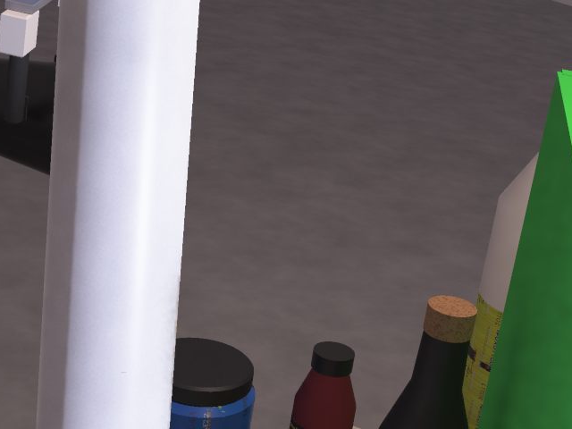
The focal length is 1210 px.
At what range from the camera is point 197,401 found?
80.8 centimetres

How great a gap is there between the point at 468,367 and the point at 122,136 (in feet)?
1.90

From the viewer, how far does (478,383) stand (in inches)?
37.39

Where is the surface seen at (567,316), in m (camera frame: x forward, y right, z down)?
(0.542, 0.126, 0.046)

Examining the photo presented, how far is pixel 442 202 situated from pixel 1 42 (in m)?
0.99

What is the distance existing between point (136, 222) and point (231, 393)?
38.8 cm

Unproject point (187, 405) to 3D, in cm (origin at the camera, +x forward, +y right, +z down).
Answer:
(81.1, -6.6, 12.7)

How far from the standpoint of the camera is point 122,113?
17.30 inches

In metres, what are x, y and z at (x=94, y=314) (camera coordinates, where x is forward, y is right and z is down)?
(0.449, -0.071, 0.037)

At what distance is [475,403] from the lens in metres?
0.95

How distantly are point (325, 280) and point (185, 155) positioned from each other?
2.886 feet

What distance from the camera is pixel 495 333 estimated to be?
3.050ft

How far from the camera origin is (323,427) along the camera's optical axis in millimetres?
861

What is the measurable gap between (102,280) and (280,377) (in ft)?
2.21

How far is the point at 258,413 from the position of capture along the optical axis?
1038mm

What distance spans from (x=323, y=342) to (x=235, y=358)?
6.8 cm

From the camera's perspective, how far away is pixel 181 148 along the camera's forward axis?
457 mm

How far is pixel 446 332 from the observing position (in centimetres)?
71.8
